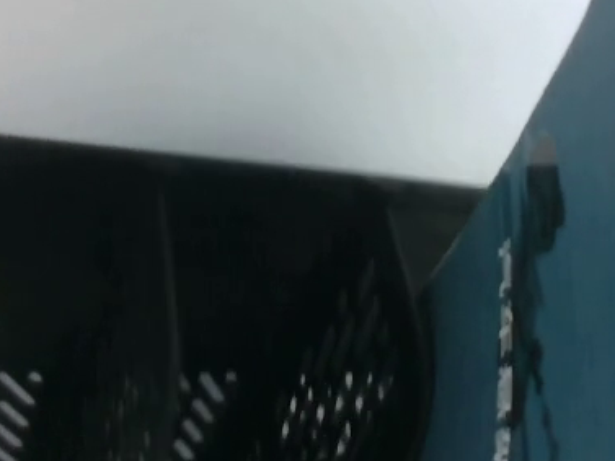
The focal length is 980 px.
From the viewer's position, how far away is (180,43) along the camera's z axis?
0.293m

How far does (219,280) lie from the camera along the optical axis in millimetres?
386

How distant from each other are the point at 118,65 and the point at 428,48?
0.317ft

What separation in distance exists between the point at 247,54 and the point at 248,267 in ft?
0.351

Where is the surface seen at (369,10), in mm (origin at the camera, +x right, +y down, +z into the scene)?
(19, -67, 296)

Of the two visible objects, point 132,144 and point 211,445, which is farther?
point 211,445

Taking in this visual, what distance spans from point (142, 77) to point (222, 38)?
28 millimetres

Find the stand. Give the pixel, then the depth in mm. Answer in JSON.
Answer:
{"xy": [95, 302], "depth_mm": 378}

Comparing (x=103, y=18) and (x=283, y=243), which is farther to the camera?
(x=283, y=243)

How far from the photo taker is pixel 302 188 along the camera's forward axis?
0.354 meters

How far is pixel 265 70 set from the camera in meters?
0.308

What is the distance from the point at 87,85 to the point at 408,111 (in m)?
0.106

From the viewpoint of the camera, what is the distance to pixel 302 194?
356 millimetres

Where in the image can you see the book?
(601, 347)

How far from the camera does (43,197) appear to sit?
0.332 m

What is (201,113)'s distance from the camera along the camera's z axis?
0.318 meters

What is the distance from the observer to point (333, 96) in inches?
12.69

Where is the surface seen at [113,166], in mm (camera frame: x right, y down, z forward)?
(-63, -21, 328)
